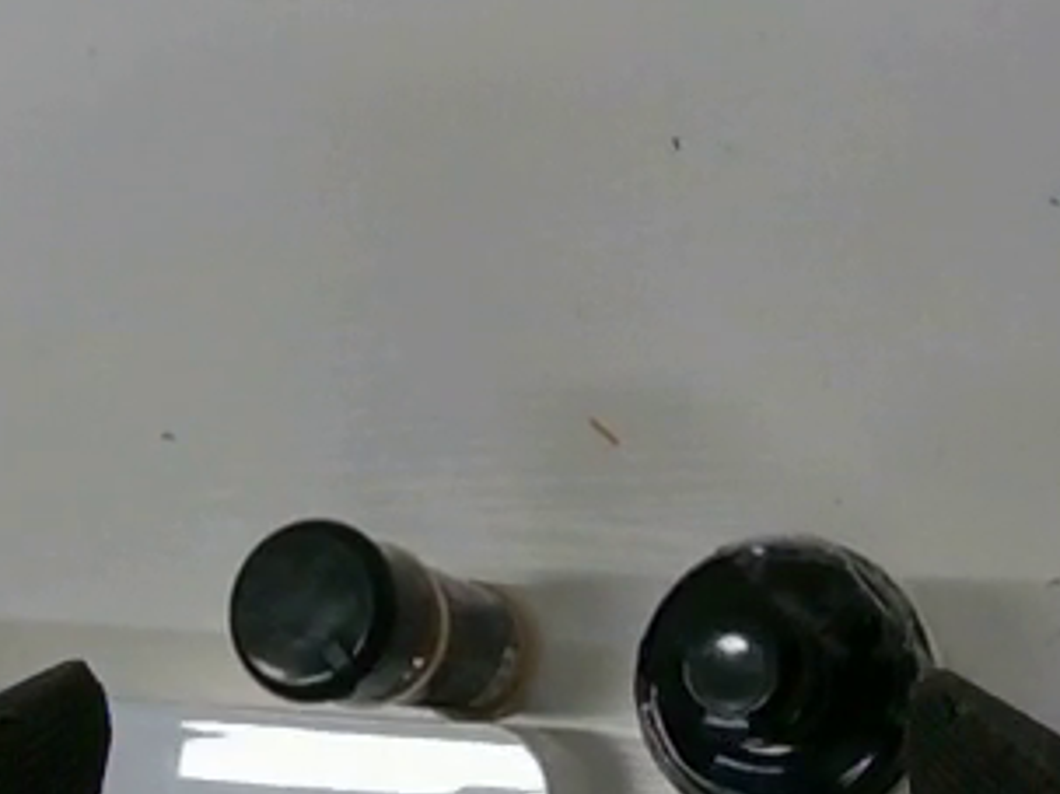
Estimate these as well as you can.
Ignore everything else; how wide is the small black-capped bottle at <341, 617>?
3.6 cm
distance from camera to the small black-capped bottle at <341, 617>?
30.2 cm
